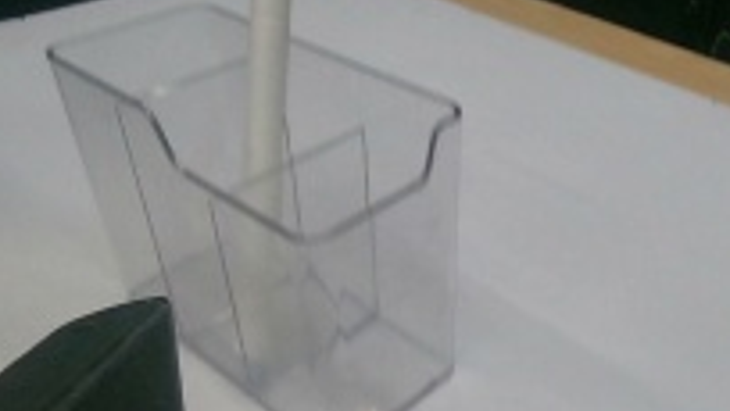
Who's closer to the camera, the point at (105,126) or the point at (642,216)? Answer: the point at (105,126)
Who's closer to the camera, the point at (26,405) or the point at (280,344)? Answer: the point at (26,405)
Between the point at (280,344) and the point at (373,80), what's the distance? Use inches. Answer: 3.3 inches
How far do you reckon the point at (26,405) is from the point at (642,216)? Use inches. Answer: 12.8 inches
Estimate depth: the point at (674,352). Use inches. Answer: 10.9 inches
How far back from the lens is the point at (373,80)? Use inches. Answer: 9.6 inches
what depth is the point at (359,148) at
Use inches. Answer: 10.0 inches
